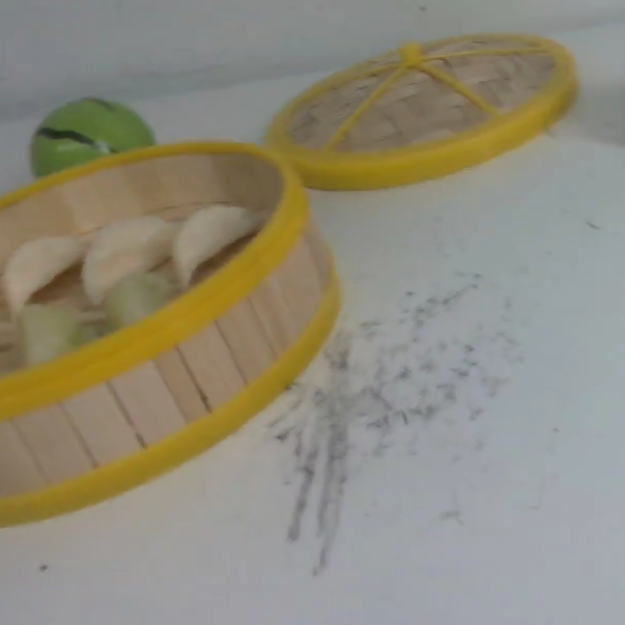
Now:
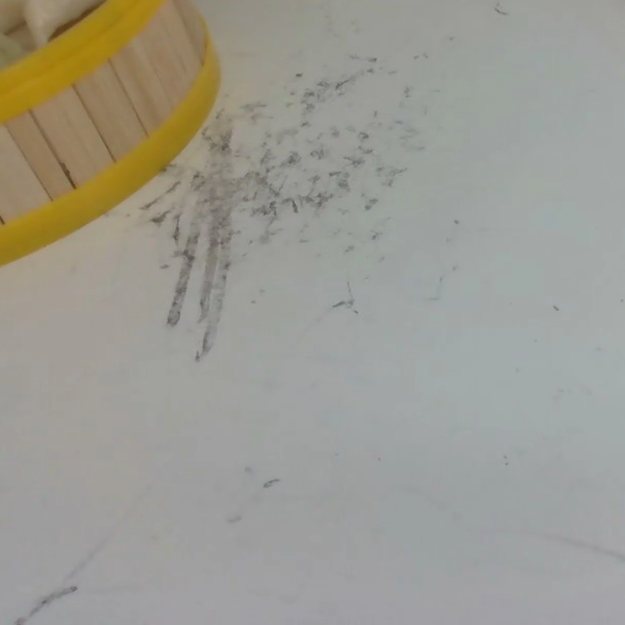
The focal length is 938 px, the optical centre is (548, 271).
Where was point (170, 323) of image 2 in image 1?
[290, 539]
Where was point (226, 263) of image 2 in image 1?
[342, 477]
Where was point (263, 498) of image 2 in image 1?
out of view
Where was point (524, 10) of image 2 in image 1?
[615, 224]
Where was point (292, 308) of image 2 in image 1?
[402, 521]
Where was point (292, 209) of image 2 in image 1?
[403, 422]
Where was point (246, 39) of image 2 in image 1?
[363, 263]
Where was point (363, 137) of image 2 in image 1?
[468, 350]
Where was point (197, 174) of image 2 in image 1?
[318, 391]
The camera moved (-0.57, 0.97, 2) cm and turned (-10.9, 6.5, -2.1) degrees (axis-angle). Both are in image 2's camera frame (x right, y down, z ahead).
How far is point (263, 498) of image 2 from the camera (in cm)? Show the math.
Match in image 1: out of view, so can't triangulate
Depth by eye ≈ 27.2 cm
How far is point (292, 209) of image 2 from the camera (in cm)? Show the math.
Match in image 1: (403, 422)
Lens distortion: small
Corrected for the turn = (403, 422) rotated by (10.9, -6.5, 2.1) degrees = (291, 236)
Shift in y = 236 − 209 = 27 px
Pixels from centre = 236 − 271 = -35 px
Depth = (focal length × move down − pixels from centre × move ahead) / shift = (938 × 0.97 − (-35) × 2) / 27 = (909.86 − (-70)) / 27 = 979.86 / 27 = 36.3 cm
